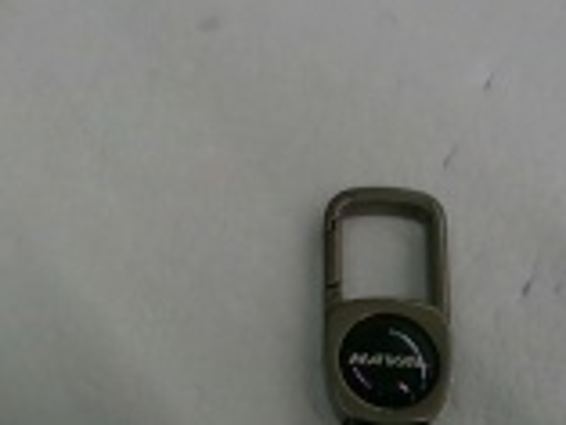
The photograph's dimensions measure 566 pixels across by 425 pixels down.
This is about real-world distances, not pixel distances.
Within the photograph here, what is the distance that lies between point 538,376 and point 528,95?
2.20 inches

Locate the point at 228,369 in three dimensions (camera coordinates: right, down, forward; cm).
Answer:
(-0.9, 2.7, 13.1)

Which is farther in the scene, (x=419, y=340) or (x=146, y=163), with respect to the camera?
(x=146, y=163)

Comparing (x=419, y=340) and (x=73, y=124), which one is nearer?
(x=419, y=340)

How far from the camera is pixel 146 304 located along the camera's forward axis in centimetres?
13.5

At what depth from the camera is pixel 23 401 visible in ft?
0.416

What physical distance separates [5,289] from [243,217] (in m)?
0.044

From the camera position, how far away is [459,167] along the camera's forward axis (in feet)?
0.492

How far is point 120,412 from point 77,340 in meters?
0.015

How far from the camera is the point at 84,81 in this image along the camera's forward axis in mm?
154

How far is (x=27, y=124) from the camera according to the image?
149mm

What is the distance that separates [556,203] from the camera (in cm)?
14.8

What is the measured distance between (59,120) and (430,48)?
0.074 metres

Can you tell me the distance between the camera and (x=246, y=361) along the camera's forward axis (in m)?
0.132

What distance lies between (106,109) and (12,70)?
21 mm

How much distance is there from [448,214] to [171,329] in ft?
0.179

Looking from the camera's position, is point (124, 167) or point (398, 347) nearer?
point (398, 347)

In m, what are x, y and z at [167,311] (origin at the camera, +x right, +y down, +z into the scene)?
(-0.020, 0.017, 0.135)

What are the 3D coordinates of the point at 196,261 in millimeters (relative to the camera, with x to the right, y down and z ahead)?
(-16, 9, 139)

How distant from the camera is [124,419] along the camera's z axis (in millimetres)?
127

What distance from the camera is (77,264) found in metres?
0.138
